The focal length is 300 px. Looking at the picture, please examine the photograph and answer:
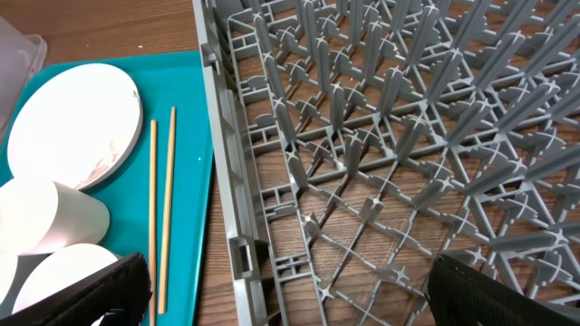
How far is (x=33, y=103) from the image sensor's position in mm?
402

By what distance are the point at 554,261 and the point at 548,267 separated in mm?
11

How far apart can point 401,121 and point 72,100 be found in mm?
438

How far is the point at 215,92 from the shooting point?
0.261 meters

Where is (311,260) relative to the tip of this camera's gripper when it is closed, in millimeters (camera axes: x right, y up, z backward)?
(24, -62, -193)

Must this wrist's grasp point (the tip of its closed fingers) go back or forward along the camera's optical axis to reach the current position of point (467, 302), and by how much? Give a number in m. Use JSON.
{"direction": "back", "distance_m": 0.019}

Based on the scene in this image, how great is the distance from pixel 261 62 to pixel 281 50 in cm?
2.9

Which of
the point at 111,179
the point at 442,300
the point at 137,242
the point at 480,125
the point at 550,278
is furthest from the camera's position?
the point at 111,179

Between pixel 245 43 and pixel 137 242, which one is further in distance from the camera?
pixel 245 43

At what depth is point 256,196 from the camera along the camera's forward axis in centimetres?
29.9

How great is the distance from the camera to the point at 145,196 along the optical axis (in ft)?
1.145

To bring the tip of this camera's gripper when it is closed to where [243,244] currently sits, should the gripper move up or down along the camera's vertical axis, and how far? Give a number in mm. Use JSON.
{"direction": "down", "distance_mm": 28}

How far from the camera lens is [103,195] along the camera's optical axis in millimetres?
359

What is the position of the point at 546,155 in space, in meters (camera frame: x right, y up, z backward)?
(0.243, 0.006, -0.274)

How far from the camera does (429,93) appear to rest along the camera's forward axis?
30.8 cm

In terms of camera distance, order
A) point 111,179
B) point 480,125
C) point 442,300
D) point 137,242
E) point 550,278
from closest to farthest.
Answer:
point 442,300 < point 550,278 < point 480,125 < point 137,242 < point 111,179

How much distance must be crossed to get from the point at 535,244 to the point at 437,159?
0.111 m

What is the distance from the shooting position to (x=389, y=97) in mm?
283

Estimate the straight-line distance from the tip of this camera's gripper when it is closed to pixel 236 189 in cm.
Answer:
16.4

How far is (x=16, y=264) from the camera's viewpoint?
292 millimetres

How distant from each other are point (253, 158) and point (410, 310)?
8.48 inches

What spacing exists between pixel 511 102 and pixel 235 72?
309 millimetres

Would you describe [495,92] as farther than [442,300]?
Yes

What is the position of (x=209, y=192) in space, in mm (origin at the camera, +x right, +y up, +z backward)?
(-88, -35, -337)

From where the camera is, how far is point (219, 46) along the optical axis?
1.083 feet

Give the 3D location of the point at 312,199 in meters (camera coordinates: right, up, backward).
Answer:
(0.027, -0.040, -0.314)

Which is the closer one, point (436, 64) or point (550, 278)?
point (550, 278)
